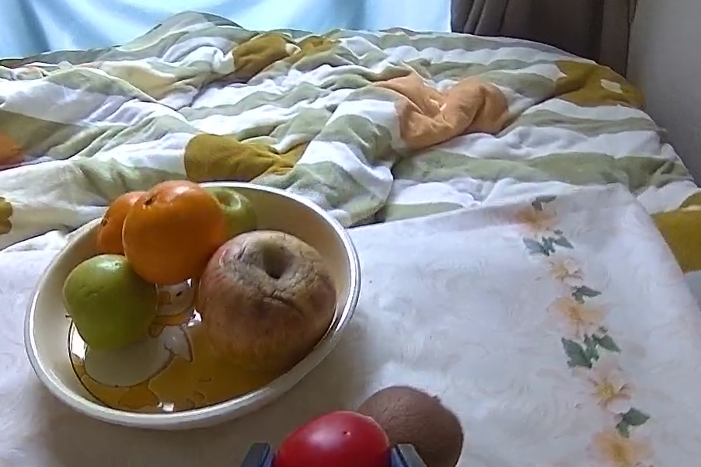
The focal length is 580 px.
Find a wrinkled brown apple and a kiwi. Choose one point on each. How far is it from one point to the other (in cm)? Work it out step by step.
Wrinkled brown apple: pixel (266, 297), depth ≈ 26.6 cm
Kiwi: pixel (413, 416), depth ≈ 24.2 cm
Difference in the image plane ≈ 8.2 cm
Depth difference = 26.6 − 24.2 = 2.4 cm
Distance = √(difference in the image plane² + depth difference²) = √(8.2² + 2.4²) = 8.5 cm
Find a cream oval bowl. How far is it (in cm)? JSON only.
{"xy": [47, 329], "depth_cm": 31.1}
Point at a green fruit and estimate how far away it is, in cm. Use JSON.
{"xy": [111, 304], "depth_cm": 29.3}
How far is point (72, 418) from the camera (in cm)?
29.5
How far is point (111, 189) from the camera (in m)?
0.747
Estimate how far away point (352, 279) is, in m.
0.312
